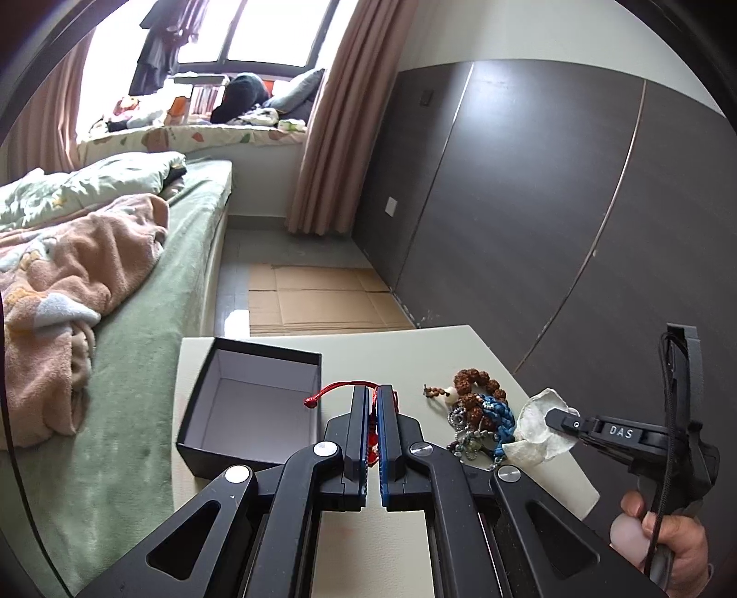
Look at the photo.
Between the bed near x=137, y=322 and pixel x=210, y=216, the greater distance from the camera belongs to pixel x=210, y=216.
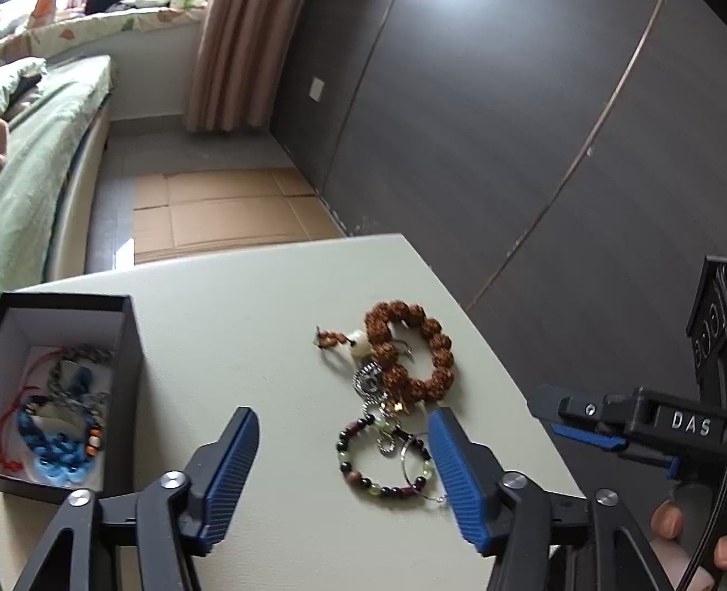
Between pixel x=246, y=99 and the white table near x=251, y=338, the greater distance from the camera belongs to pixel x=246, y=99.
